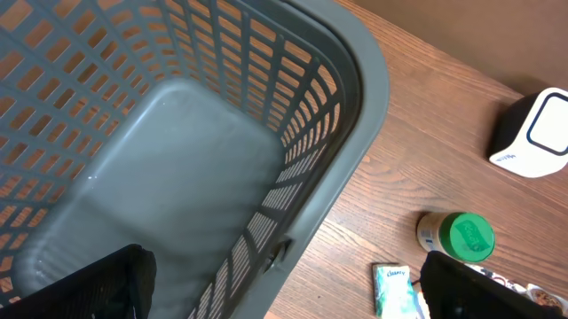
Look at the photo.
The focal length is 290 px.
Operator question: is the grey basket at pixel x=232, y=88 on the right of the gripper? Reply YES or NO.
NO
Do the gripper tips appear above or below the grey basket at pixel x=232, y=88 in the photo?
In the photo, the gripper tips are below the grey basket at pixel x=232, y=88.
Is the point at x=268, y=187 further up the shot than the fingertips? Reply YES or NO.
YES.
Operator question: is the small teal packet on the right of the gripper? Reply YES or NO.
YES
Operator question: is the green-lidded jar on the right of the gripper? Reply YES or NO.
YES
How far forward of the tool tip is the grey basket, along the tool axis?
I'd say 31.7 centimeters.
